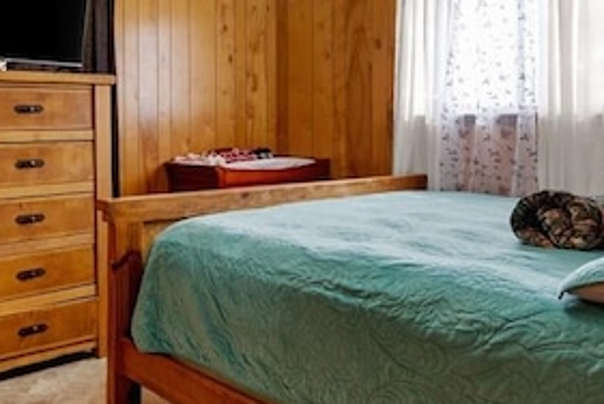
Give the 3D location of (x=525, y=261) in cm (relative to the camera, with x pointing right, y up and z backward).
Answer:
(53, -13, -177)

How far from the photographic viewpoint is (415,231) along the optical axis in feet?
7.16

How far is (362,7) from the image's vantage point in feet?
12.6

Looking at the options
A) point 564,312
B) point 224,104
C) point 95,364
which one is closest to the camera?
point 564,312

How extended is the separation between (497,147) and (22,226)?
7.48 ft

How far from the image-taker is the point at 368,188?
10.8 ft

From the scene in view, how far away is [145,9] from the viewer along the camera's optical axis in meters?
3.51

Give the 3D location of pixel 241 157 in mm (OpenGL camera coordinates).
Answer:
(-366, 263, -3788)

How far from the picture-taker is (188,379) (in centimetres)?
204

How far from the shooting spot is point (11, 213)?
2.50 metres

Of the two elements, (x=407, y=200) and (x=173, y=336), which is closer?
(x=173, y=336)

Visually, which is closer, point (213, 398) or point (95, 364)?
point (213, 398)

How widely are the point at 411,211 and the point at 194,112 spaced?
5.73 ft

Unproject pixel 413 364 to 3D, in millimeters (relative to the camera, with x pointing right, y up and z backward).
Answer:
(215, -328, -1473)

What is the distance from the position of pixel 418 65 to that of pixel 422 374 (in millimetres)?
2430

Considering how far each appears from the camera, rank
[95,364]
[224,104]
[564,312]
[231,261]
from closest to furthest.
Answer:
1. [564,312]
2. [231,261]
3. [95,364]
4. [224,104]

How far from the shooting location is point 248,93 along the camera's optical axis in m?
4.18

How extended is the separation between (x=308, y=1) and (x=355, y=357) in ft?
9.89

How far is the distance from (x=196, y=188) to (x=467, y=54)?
1567mm

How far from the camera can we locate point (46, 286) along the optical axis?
8.76 feet

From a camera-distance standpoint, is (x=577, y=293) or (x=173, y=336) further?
(x=173, y=336)

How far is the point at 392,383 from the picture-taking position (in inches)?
59.3

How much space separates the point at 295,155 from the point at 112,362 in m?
2.28
